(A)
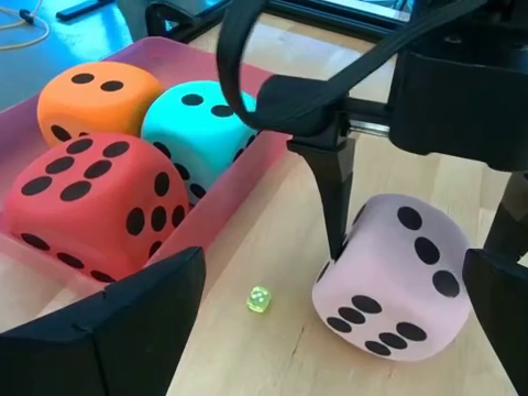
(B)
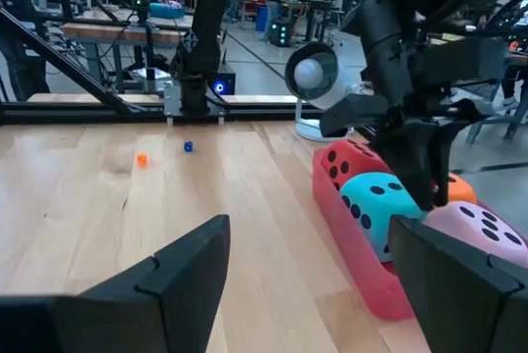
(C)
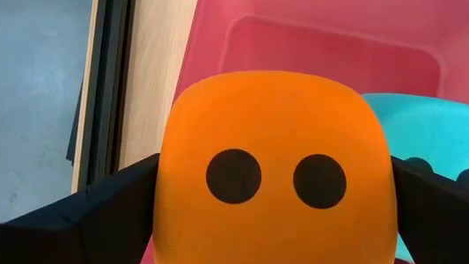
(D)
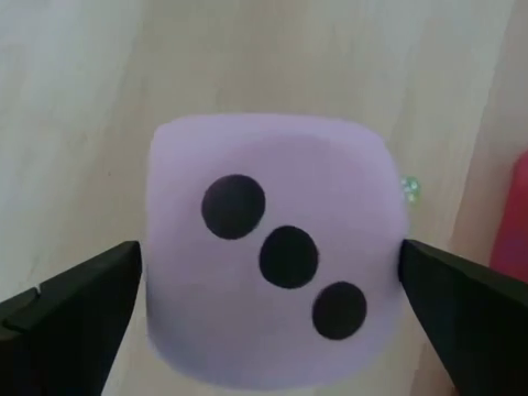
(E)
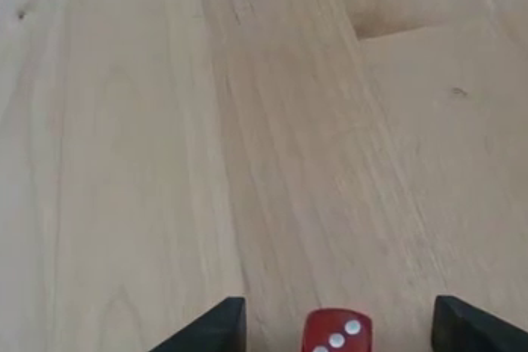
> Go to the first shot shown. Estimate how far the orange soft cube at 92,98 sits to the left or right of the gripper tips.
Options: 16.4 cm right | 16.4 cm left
16.4 cm left
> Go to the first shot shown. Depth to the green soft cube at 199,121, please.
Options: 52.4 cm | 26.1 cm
26.1 cm
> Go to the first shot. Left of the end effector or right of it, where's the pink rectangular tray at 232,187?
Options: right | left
left
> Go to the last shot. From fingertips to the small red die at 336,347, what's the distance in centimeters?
1.0 cm.
